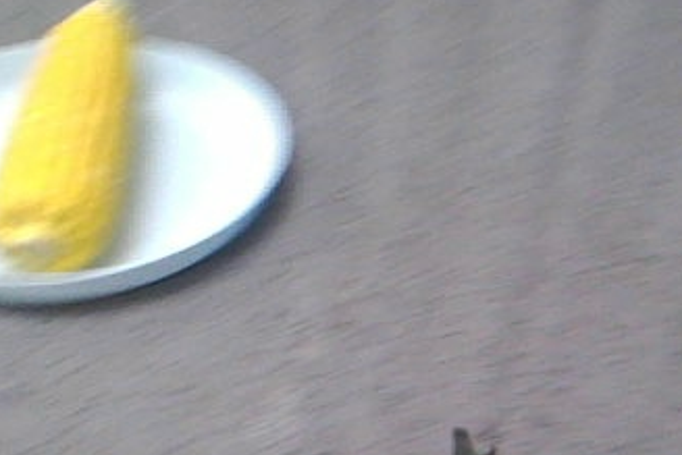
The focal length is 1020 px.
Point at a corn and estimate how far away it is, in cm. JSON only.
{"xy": [59, 185], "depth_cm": 40.4}
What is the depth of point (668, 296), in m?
0.454
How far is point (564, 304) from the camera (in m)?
0.444
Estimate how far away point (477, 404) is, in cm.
39.6
